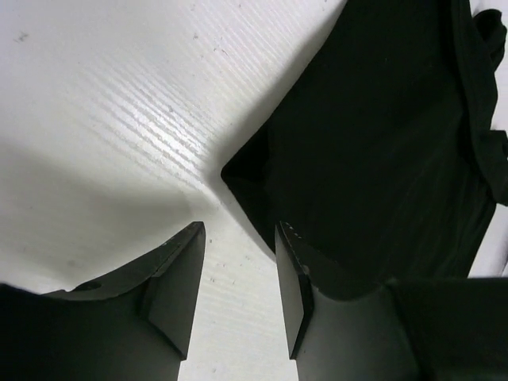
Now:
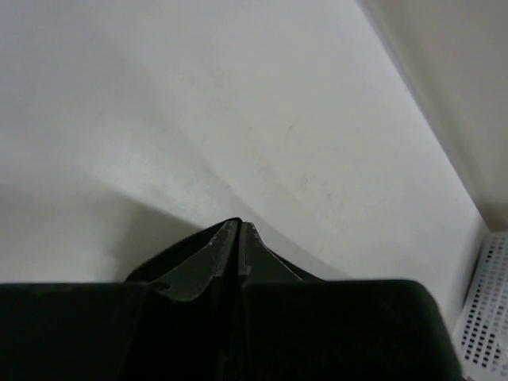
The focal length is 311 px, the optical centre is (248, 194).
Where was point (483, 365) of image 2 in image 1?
out of view
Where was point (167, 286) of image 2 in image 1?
on the gripper
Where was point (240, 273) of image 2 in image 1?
on the gripper
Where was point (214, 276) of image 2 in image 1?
on the gripper
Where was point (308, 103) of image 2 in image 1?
out of view
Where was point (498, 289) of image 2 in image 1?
out of view
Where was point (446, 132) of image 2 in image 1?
out of view
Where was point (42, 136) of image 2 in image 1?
out of view
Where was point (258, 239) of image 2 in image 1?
on the gripper
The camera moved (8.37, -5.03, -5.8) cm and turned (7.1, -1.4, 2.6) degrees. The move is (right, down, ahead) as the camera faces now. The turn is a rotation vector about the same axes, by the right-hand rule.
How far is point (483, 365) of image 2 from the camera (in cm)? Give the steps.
In image 1: out of view, so can't triangulate
Depth: about 52.8 cm
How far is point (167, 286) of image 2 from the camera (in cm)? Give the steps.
In image 1: it moves with the camera, so can't triangulate
Depth: about 7.3 cm
